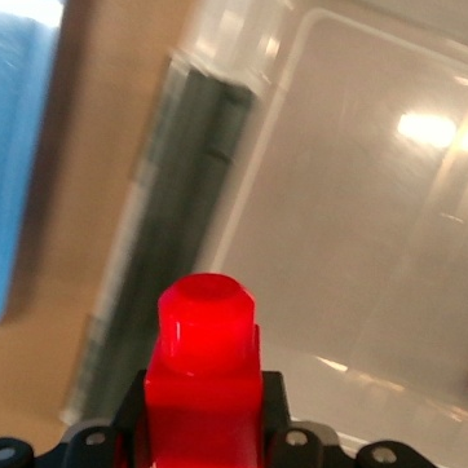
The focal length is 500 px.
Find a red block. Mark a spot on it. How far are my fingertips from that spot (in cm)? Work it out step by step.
Where the fingertips would meet: at (207, 419), depth ≈ 16.4 cm
Red block: at (203, 380), depth ≈ 13.1 cm
Forward = object depth - fingertip depth = 13.1 - 16.4 = -3.3 cm
Right of the fingertips ≈ 0.1 cm
Down from the fingertips ≈ -2.3 cm
Straight-line distance = √(forward² + right² + down²) = √((-3.3)² + 0.1² + (-2.3)²) = 4.0 cm
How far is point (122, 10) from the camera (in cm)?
34.6
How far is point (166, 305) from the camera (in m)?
0.136
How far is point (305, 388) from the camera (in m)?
0.415
